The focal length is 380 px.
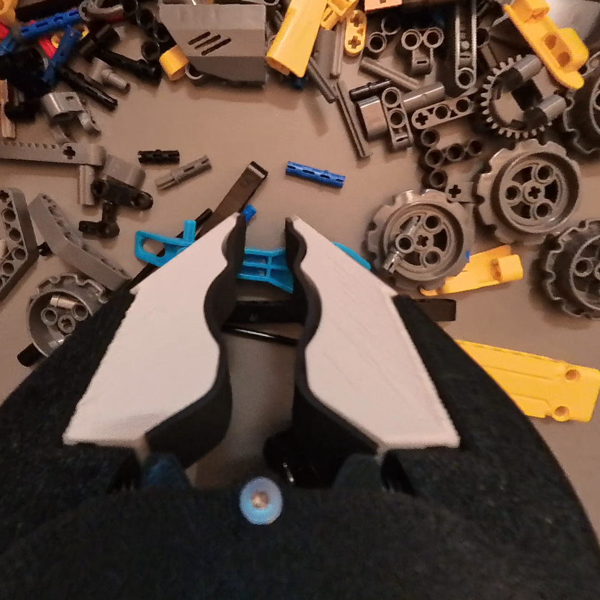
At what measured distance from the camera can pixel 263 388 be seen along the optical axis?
0.574ft

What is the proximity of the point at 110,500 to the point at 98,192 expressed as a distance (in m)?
0.129

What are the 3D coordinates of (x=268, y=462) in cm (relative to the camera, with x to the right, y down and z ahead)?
(-1.5, 6.5, 16.5)

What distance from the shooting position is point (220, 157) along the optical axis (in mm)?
150

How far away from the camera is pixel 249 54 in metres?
0.129

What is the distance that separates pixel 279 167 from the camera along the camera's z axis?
15.3cm

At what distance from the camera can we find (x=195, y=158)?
5.89 inches

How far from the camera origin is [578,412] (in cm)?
17.5

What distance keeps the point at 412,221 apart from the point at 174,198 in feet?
0.314

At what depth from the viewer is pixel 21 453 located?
0.200ft

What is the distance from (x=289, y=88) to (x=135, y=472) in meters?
0.141

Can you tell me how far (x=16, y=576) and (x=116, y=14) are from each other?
0.535ft

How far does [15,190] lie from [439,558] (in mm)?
181

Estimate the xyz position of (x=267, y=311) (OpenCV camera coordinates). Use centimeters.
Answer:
(-1.5, 0.3, 15.9)

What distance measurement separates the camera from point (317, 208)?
0.516 feet

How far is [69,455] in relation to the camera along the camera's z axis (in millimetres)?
61

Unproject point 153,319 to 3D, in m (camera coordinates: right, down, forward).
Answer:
(-0.034, 0.004, 0.086)
